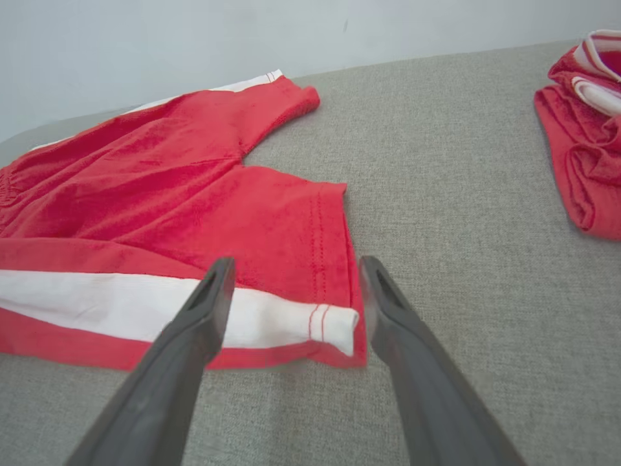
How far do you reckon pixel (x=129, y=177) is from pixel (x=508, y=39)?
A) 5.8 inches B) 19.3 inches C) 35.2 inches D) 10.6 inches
B) 19.3 inches
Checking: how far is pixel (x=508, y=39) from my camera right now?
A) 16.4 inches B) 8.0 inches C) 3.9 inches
A) 16.4 inches
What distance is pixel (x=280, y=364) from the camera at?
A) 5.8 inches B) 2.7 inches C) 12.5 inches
A) 5.8 inches
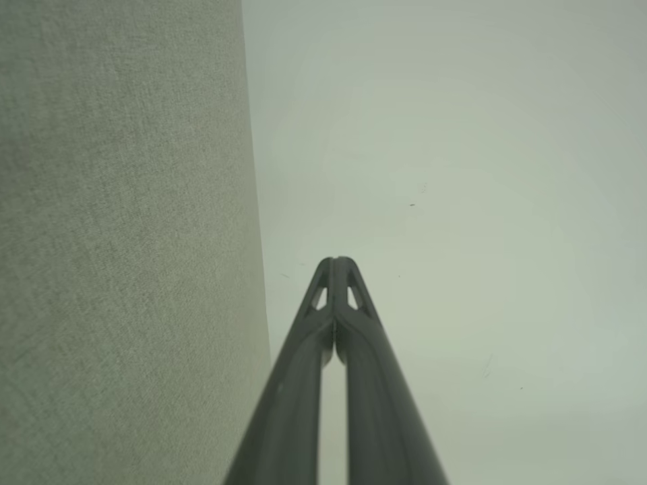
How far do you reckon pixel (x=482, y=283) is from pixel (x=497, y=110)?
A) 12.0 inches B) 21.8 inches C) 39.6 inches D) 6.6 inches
A) 12.0 inches
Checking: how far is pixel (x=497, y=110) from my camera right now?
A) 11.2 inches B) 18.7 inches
B) 18.7 inches
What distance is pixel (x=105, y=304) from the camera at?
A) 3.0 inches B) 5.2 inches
B) 5.2 inches
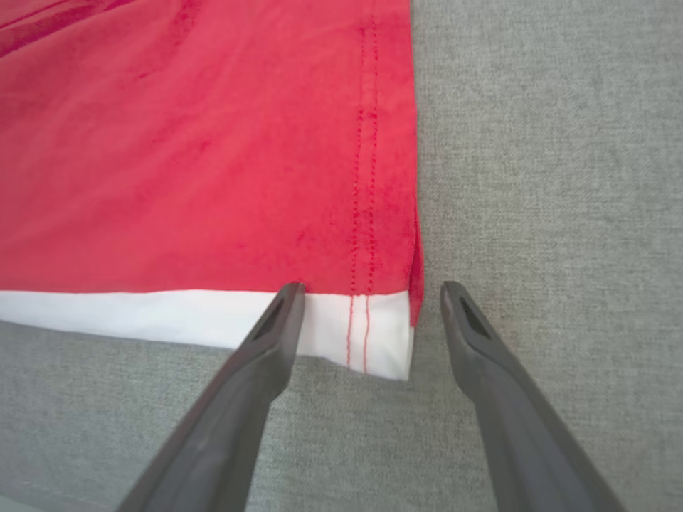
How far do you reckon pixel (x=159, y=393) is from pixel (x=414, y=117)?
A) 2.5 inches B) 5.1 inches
B) 5.1 inches
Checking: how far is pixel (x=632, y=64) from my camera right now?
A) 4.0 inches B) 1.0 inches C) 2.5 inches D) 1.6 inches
A) 4.0 inches
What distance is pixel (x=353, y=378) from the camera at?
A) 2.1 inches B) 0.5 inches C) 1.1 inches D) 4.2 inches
D) 4.2 inches
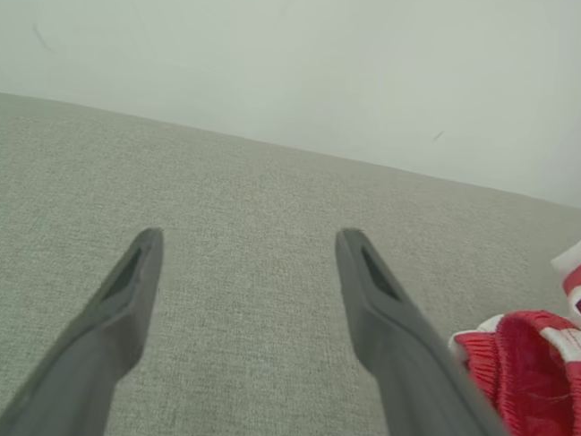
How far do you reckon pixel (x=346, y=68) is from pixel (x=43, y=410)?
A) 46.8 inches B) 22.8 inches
B) 22.8 inches
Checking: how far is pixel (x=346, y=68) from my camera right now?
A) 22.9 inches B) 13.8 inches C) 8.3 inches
A) 22.9 inches
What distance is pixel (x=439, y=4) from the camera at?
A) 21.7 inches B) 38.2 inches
A) 21.7 inches
